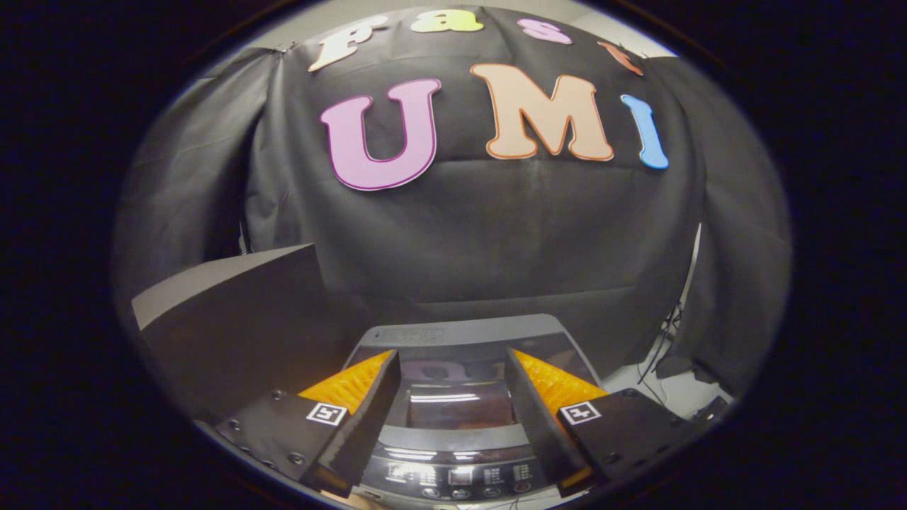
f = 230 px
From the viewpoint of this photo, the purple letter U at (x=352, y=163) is 0.445m away.
